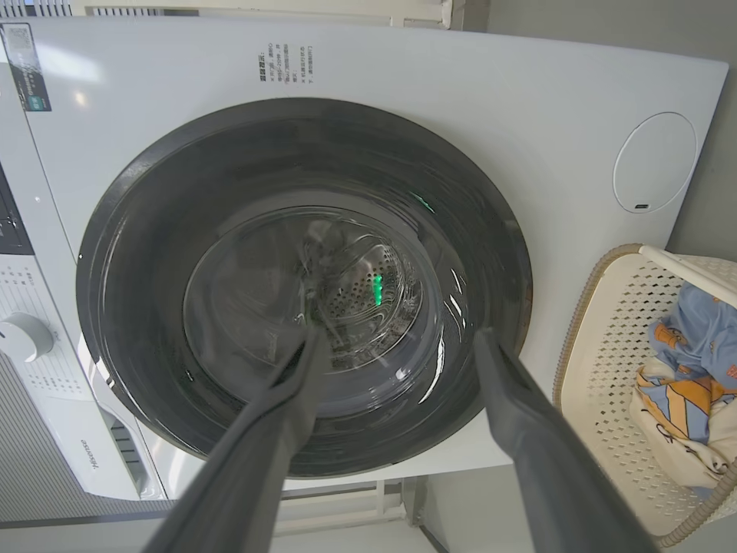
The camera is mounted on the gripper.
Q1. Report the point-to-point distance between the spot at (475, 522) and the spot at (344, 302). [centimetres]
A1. 100cm.

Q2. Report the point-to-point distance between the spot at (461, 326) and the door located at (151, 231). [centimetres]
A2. 32cm.

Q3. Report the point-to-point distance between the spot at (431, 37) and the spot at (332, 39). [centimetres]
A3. 8cm.

